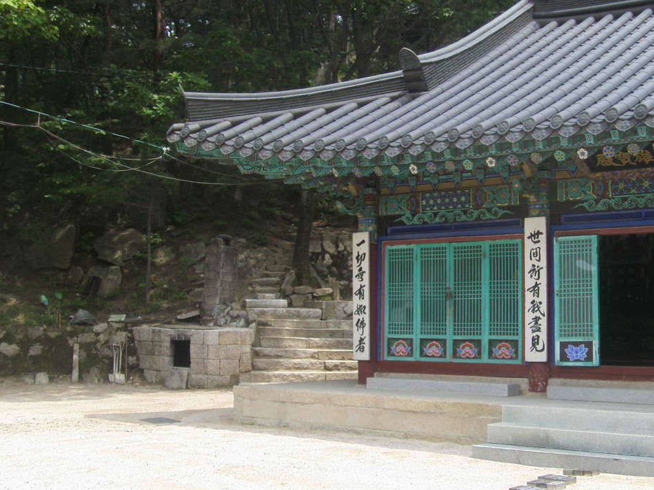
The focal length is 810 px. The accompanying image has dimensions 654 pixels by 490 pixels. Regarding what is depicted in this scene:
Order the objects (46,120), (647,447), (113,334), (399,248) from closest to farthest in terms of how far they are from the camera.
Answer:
1. (647,447)
2. (399,248)
3. (113,334)
4. (46,120)

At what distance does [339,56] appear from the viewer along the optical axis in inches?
824

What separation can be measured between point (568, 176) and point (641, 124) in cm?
213

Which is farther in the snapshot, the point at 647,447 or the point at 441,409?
the point at 441,409

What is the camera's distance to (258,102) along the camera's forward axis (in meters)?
11.3

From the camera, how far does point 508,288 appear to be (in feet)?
32.8

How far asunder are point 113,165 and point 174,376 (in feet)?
18.9

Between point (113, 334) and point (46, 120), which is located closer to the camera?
point (113, 334)

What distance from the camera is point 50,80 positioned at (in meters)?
21.3

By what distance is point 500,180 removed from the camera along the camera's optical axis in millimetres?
10047

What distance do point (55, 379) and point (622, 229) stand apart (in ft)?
40.1

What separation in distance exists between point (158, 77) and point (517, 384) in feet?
40.0

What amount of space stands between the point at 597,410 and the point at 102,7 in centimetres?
1818

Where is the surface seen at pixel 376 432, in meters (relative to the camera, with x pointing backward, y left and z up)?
(-9.66, -0.59, -2.26)

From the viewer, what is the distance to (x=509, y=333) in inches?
391

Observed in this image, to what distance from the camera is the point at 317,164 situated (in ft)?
31.5

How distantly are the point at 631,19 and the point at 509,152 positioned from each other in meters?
5.38

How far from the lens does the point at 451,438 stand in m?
9.10

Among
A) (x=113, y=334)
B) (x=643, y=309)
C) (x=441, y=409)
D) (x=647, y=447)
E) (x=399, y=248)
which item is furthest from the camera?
(x=113, y=334)

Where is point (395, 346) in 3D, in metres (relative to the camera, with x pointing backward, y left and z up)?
(-10.86, -0.93, -1.37)

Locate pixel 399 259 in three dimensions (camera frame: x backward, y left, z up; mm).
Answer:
(-10872, -975, -194)

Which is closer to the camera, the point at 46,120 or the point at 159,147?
the point at 159,147

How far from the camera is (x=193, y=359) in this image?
53.8 feet
